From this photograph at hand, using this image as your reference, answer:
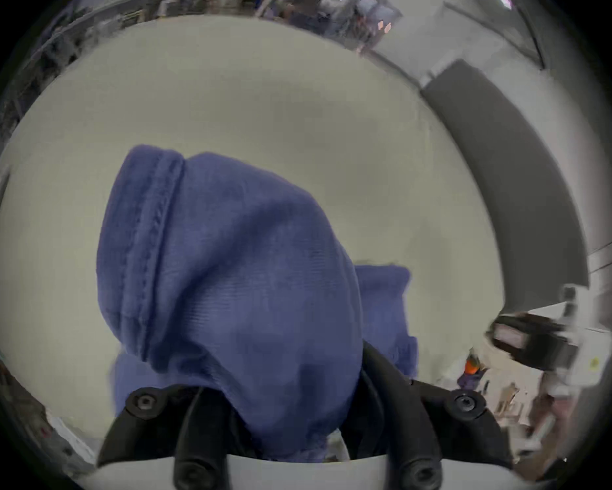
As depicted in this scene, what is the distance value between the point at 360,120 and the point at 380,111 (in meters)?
0.138

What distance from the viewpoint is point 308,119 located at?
25.5cm

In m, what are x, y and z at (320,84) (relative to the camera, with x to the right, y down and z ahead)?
(0.031, -0.349, 0.310)

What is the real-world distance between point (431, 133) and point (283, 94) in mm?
618

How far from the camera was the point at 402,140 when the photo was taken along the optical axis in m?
0.364

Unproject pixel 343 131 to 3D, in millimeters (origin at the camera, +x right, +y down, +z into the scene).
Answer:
(63, -190, 275)

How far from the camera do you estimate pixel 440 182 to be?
0.389 metres

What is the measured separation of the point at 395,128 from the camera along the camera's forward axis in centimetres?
37.2

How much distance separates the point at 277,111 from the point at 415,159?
32.1cm

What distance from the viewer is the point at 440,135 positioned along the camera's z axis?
600mm

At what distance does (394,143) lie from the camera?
1.113 ft

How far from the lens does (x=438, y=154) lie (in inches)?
18.32

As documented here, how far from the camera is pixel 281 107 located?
0.241m

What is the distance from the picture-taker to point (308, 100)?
0.269 metres

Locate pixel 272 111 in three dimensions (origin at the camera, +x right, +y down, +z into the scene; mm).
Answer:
(-50, -201, 233)

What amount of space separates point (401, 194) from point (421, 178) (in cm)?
11.5

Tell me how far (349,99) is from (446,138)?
0.704 meters
